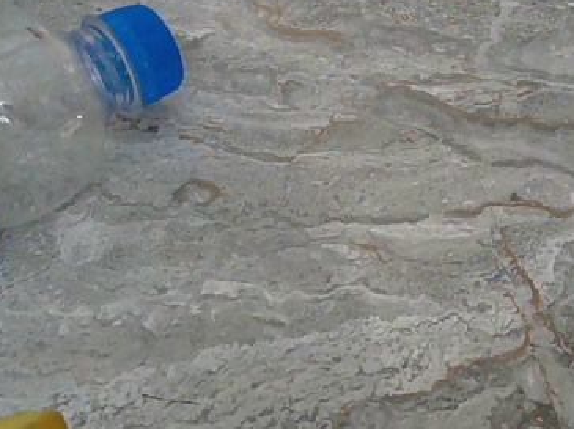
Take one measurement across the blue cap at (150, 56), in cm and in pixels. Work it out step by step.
Physical size ≈ 2.8 cm
Edge pixels: (126, 7), (168, 93)
Size in the image = √((168 - 126)² + (93 - 7)²) = 96 px
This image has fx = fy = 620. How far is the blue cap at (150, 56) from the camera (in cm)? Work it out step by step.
Depth = focal length · physical size / size in the image = 620 · 2.8 / 96 = 18.1 cm
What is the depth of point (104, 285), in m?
0.170
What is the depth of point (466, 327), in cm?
17.1
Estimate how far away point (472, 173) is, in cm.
20.8
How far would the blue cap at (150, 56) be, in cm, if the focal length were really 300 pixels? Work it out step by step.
Depth = focal length · physical size / size in the image = 300 · 2.8 / 96 = 8.8 cm
